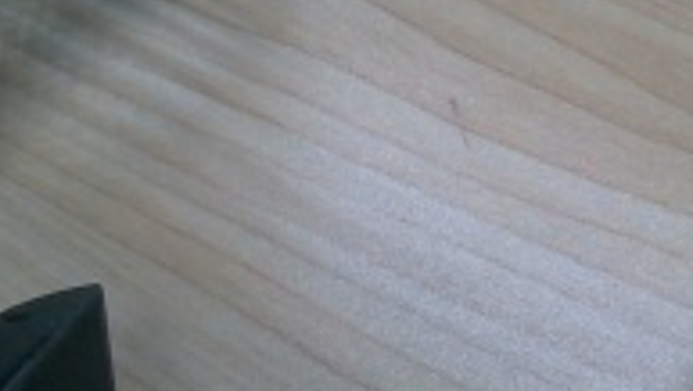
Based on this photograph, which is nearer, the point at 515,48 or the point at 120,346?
the point at 120,346

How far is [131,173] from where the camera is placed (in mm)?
128

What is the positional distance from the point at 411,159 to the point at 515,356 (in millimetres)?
37

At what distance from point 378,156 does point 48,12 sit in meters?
0.068

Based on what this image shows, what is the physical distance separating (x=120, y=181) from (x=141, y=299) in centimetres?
2.2

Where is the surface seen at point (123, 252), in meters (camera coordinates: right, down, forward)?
(-0.034, 0.009, 0.121)

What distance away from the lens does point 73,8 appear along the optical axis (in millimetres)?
148

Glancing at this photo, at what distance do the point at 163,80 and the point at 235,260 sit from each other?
0.038m

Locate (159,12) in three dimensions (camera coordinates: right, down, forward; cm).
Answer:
(-3.4, -3.3, 14.7)

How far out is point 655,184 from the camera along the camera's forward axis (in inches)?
4.86

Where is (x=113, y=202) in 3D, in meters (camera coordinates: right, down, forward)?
(-0.037, 0.001, 0.126)

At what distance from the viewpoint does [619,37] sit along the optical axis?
0.140m

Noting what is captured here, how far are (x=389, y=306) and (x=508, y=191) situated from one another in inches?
1.08

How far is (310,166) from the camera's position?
12.8 cm

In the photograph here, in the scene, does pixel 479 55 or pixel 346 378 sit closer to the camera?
pixel 346 378

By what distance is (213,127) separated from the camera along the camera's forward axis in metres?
0.133

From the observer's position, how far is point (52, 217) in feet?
0.409

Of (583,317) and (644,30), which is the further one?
(644,30)

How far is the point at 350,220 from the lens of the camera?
0.122 meters

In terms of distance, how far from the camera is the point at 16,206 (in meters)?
0.126

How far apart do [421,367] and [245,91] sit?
0.057 meters
